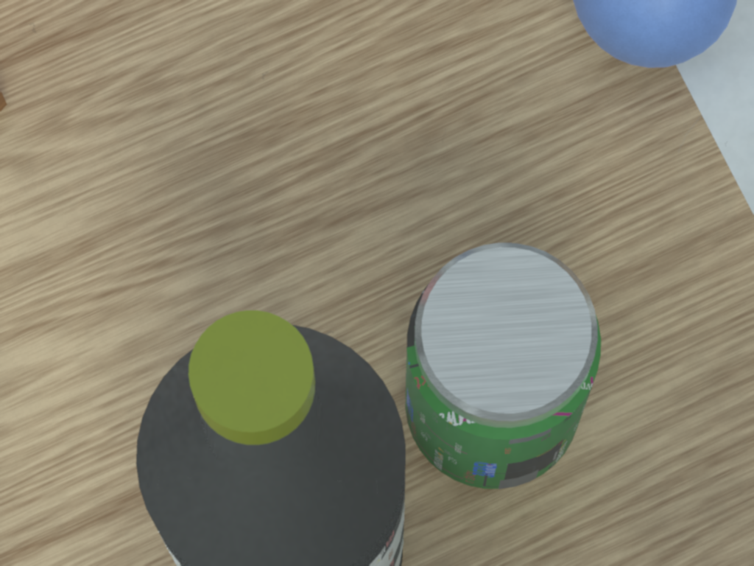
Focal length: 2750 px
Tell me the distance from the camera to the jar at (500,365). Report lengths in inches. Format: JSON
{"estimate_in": 33.2}
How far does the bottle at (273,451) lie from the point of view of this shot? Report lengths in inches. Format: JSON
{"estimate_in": 27.1}
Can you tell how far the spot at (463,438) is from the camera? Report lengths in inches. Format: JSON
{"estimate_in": 34.3}
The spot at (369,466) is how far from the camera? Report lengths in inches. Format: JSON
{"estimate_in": 29.5}
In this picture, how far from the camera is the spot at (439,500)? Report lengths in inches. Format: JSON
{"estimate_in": 37.7}
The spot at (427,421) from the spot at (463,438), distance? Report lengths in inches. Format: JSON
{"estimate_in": 0.9}
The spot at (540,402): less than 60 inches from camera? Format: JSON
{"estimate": true}
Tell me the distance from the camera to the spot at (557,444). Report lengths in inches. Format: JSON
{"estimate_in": 35.7}
